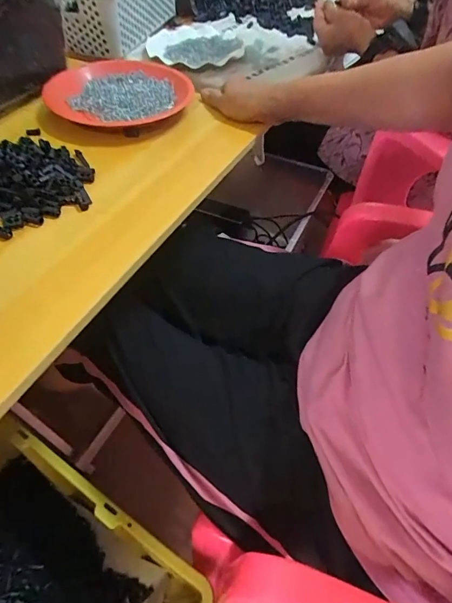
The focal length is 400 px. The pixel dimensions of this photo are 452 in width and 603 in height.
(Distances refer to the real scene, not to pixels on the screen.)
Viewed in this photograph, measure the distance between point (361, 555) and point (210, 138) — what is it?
478 millimetres

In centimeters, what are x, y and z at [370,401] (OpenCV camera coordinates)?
(10.6, 7.4, 29.4)

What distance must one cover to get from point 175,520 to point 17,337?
0.55m

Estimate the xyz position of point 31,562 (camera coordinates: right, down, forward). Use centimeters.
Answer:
(-30.0, 40.1, 61.2)

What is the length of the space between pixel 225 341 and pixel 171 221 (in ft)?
0.54

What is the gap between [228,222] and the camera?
2.690ft

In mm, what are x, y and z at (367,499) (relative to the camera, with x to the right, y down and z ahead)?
(102, 142, 286)

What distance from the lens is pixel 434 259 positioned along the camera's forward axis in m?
0.22

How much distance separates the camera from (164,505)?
731mm

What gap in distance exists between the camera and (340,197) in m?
0.81

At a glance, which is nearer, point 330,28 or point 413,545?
point 413,545

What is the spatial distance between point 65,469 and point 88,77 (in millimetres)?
549

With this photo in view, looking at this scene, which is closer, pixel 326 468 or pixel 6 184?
pixel 326 468

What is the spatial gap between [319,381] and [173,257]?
262mm

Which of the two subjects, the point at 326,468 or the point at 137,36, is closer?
the point at 326,468

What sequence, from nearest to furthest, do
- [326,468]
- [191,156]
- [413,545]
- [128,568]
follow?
[413,545] < [326,468] < [191,156] < [128,568]

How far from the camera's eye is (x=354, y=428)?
301mm

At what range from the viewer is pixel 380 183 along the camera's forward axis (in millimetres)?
699

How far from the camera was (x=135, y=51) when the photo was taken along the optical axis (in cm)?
80.1

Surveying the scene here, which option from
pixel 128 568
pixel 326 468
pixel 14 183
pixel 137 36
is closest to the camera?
pixel 326 468

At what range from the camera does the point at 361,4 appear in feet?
2.32

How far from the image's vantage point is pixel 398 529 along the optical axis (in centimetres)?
27.4

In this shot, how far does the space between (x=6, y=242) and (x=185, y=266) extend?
0.685 feet
